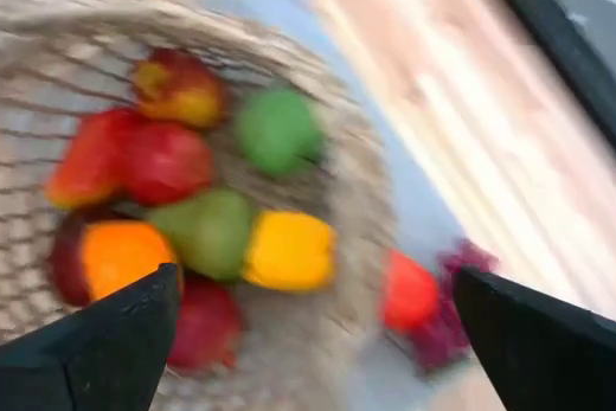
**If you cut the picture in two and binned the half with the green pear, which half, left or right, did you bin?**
left

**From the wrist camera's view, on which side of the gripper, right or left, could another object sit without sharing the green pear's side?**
right

